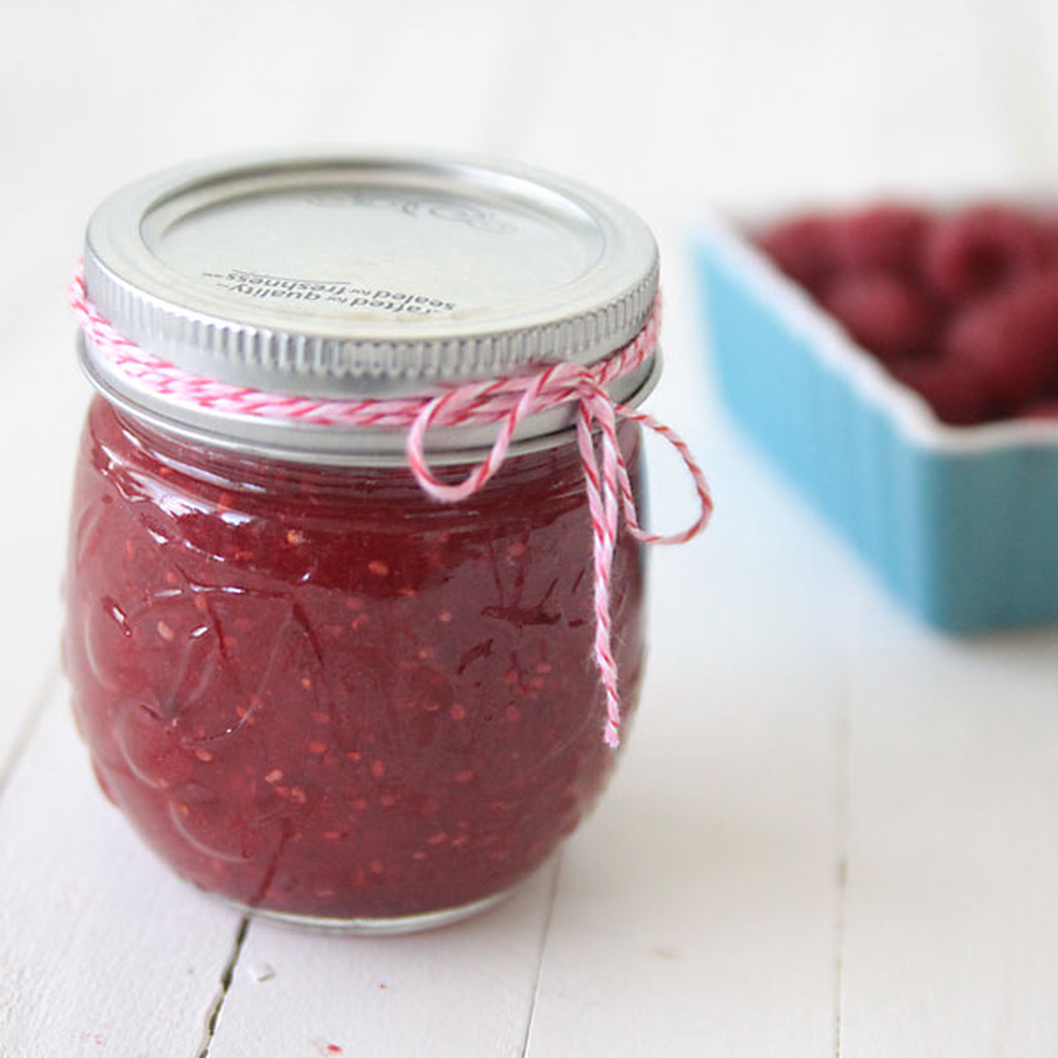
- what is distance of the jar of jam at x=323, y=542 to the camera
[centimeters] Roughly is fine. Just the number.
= 29
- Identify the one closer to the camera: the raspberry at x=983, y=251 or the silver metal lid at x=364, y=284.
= silver metal lid
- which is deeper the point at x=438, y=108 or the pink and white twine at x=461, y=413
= point at x=438, y=108
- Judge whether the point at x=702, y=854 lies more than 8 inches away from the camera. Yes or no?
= yes
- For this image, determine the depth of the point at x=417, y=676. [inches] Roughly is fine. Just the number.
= 12
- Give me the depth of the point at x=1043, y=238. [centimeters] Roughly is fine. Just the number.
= 46
